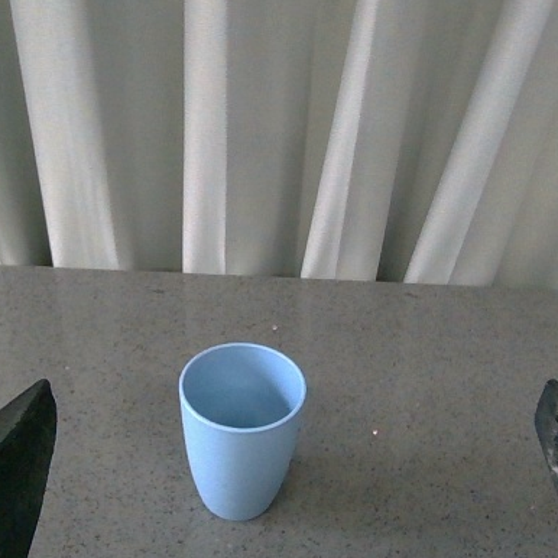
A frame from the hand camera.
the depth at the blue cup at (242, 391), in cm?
Roughly 40.1 cm
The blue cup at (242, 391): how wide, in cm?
Roughly 6.7 cm
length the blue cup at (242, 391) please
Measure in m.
Roughly 0.116 m
